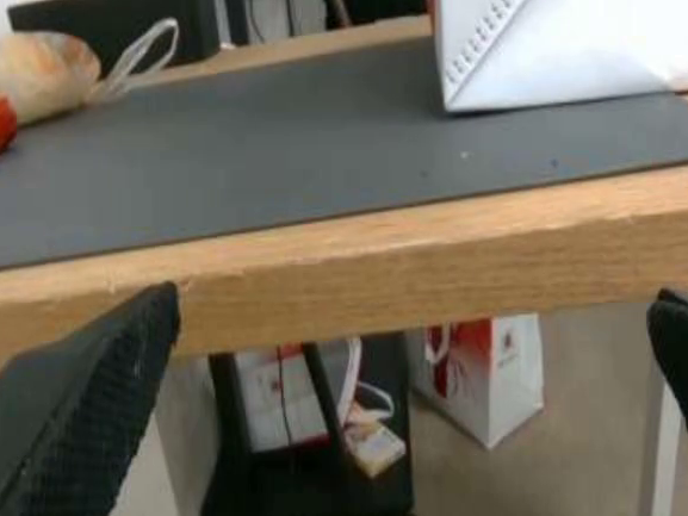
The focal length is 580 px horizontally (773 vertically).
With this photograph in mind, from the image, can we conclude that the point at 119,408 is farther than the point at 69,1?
No

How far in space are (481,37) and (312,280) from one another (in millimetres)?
140

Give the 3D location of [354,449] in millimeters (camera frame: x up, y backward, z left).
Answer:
(-309, -1235, -24)

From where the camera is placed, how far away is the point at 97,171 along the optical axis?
315mm

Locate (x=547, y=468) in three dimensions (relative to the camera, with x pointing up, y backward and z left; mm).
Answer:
(-344, -1233, -444)

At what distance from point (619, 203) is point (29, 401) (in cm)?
16.6

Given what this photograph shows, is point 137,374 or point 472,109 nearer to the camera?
point 137,374

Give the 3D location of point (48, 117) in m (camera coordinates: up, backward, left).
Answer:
(0.090, -0.502, 0.252)

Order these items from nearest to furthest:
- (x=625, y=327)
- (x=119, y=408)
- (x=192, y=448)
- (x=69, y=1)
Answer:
1. (x=119, y=408)
2. (x=69, y=1)
3. (x=192, y=448)
4. (x=625, y=327)

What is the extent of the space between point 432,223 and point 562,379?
4.592ft

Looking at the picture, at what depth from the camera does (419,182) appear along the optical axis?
220mm

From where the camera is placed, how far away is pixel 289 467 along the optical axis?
1267 millimetres

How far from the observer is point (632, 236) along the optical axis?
172 mm

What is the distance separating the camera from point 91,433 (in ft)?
0.28

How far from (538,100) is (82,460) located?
0.803 ft

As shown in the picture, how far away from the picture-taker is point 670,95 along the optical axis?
0.26 meters

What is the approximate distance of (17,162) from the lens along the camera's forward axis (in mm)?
363

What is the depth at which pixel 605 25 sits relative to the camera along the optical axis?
263 mm

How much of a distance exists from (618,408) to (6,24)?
4.397 ft

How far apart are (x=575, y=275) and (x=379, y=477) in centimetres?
108.1

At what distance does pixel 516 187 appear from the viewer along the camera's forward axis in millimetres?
200

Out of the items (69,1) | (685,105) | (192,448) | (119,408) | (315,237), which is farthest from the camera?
(192,448)

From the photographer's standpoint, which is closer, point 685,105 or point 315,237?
point 315,237
